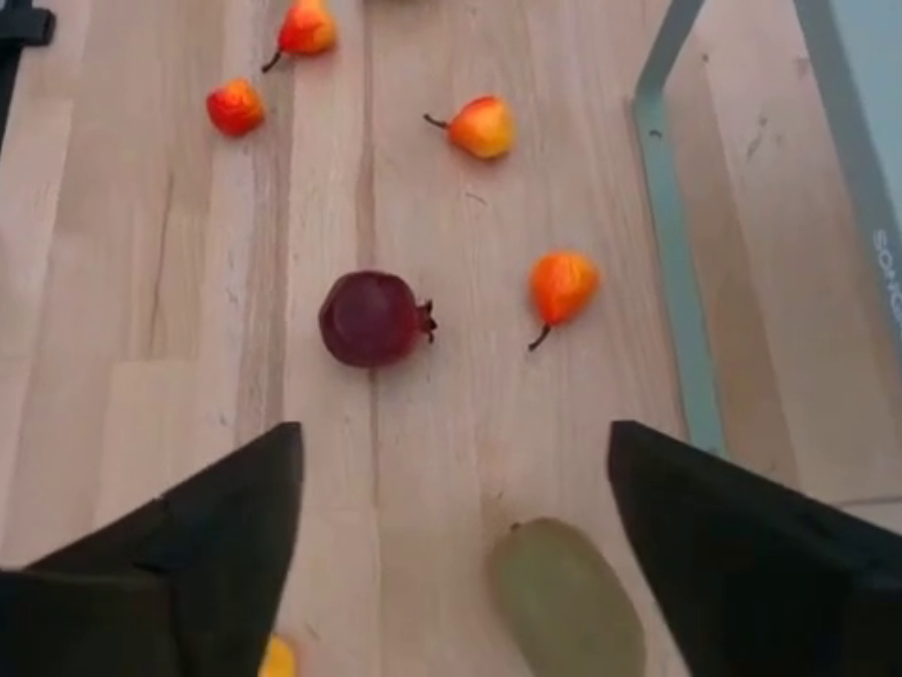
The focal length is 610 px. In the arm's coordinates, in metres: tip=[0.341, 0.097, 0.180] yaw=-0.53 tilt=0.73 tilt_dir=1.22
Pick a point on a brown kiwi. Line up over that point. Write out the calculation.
Brown kiwi: at (570, 617)
Spot straight below the gripper: (480, 520)
Gap right in the image ≈ 0.032 m
Gap up in the image ≈ -0.038 m
Image right, in the arm's axes = (cos(yaw), sin(yaw)) = (cos(-0.53), sin(-0.53)) = (0.863, -0.506)
Image up, in the arm's axes = (-sin(yaw), cos(yaw)) = (0.506, 0.863)
Move = gap right * image right + gap up * image up = 0.032 * (0.863, -0.506) + (-0.038) * (0.506, 0.863) = (0.008, -0.049) m
Goal = tip + move = (0.341, 0.097) + (0.008, -0.049) = (0.349, 0.048) m
Length of the move = sqrt(0.008^2 + (-0.049)^2) = 0.050 m
Lined up before moving (within 0.02 m)? 0.050 >= 0.02, so no
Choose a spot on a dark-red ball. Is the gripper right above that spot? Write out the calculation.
Dark-red ball: at (374, 320)
Spot straight below the gripper: (480, 520)
Gap right in the image ≈ -0.042 m
Gap up in the image ≈ 0.081 m
Image right, in the arm's axes = (cos(yaw), sin(yaw)) = (cos(-0.53), sin(-0.53)) = (0.863, -0.506)
Image up, in the arm's axes = (-sin(yaw), cos(yaw)) = (0.506, 0.863)
Move = gap right * image right + gap up * image up = -0.042 * (0.863, -0.506) + 0.081 * (0.506, 0.863) = (0.005, 0.091) m
Goal = tip + move = (0.341, 0.097) + (0.005, 0.091) = (0.346, 0.188) m
Length of the move = sqrt(0.005^2 + 0.091^2) = 0.091 m
Lined up (within 0.02 m)? 0.091 >= 0.02, so no
